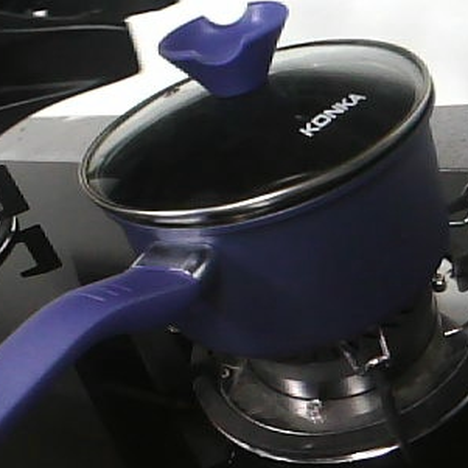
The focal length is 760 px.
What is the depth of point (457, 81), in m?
0.605
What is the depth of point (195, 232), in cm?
31.4
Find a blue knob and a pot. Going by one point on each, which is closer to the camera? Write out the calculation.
Blue knob: at (229, 58), depth ≈ 34.3 cm
Pot: at (274, 198), depth ≈ 30.2 cm
Compare the depths: 30.2 < 34.3
Closer: pot
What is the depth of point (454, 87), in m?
0.609
